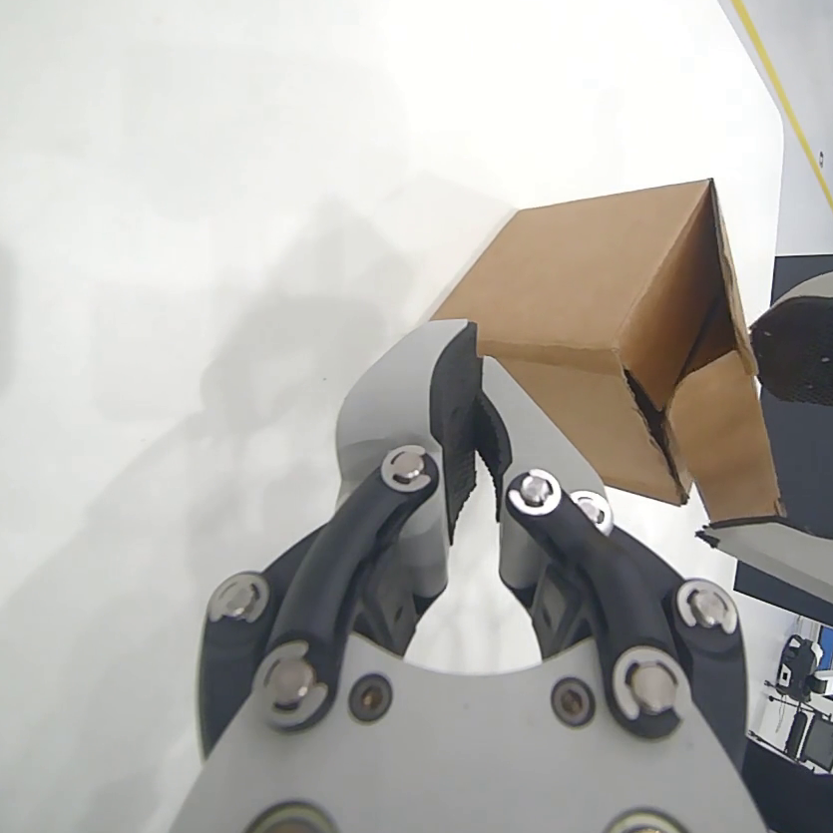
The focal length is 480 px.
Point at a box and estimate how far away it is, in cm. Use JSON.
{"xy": [609, 303], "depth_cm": 13.9}
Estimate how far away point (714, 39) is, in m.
0.354
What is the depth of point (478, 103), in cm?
18.5
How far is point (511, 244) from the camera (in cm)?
18.7
